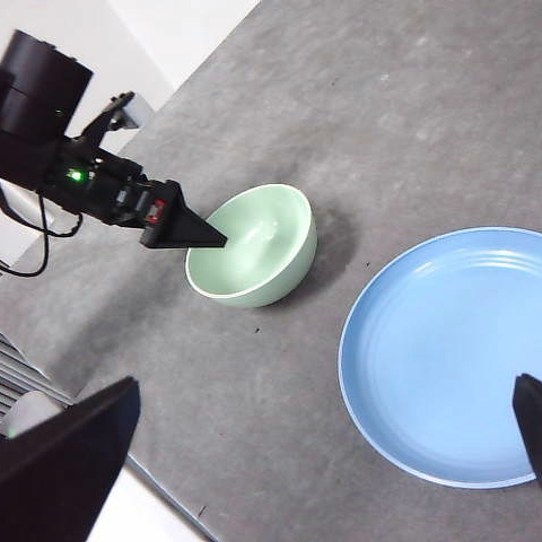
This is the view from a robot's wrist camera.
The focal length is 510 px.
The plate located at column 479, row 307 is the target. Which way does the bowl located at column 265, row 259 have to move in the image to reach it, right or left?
Right.

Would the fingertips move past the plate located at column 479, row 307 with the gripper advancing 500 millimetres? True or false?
True.

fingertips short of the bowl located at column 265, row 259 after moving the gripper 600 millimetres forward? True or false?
False.

